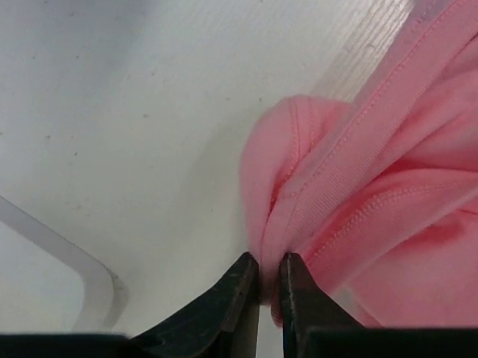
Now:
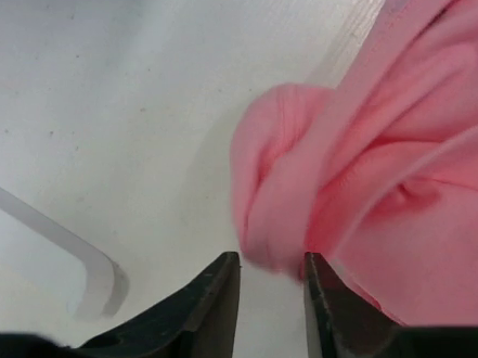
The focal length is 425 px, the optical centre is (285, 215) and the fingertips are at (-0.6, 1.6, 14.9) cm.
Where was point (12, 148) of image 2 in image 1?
[7, 151]
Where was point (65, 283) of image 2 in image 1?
[62, 296]
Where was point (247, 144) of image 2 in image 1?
[259, 156]
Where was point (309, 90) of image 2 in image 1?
[323, 103]
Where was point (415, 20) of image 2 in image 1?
[453, 32]
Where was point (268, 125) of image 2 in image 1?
[281, 137]
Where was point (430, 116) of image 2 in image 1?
[460, 141]
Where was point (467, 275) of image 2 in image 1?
out of view
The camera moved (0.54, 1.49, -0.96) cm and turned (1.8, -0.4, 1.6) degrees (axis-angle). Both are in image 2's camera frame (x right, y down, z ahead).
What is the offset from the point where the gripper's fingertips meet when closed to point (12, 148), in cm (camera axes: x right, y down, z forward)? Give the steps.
In image 1: (7, 151)
Lens distortion: small
Without the rotation = (7, 151) rotated by (-1.8, 0.4, -1.6) degrees = (11, 173)
Shift in y = 173 - 148 = 25 px
Pixels from centre = 173 - 215 = -42 px
Depth = (focal length * move down - pixels from centre * move ahead) / shift = (425 * 1.49 - (-42) * (-0.96)) / 25 = (633.25 - 40.32) / 25 = 592.93 / 25 = 23.7 cm
Right of the camera ~ -15.5 cm
Down from the camera ~ -3.8 cm
From the fingertips = (right, down, depth) - fingertips = (-15.5, -3.8, 23.7) - (-0.6, 1.6, 14.9) = (-14.9, -5.4, 8.8) cm
Between the fingers? no
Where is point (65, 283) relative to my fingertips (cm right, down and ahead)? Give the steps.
In image 1: (62, 296)
Lens distortion: small
Without the rotation = (62, 296) rotated by (-1.8, 0.4, -1.6) degrees = (67, 316)
Shift in y = 316 - 283 = 33 px
Pixels from centre = 316 - 215 = 101 px
Depth = (focal length * move down - pixels from centre * move ahead) / shift = (425 * 1.49 - 101 * (-0.96)) / 33 = (633.25 - (-96.96)) / 33 = 730.21 / 33 = 22.1 cm
Right of the camera ~ -11.6 cm
Down from the camera ~ 3.6 cm
From the fingertips = (right, down, depth) - fingertips = (-11.6, 3.6, 22.1) - (-0.6, 1.6, 14.9) = (-11.0, 2.0, 7.2) cm
Between the fingers? no
